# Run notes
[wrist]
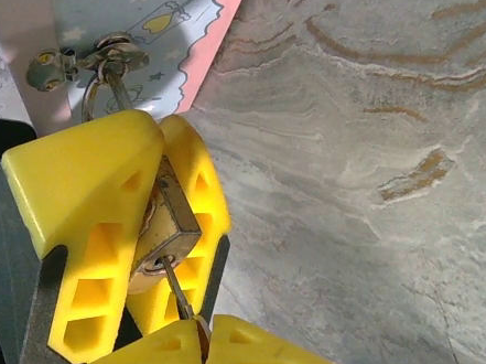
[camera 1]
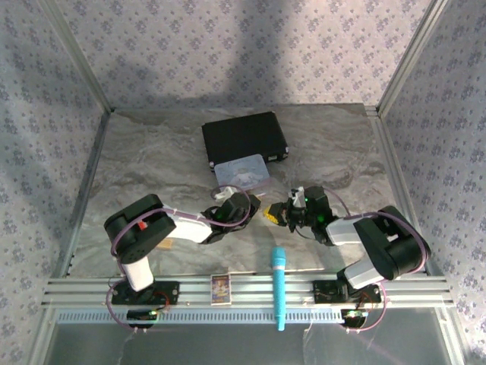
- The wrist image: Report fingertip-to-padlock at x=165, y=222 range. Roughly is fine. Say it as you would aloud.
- Three centimetres
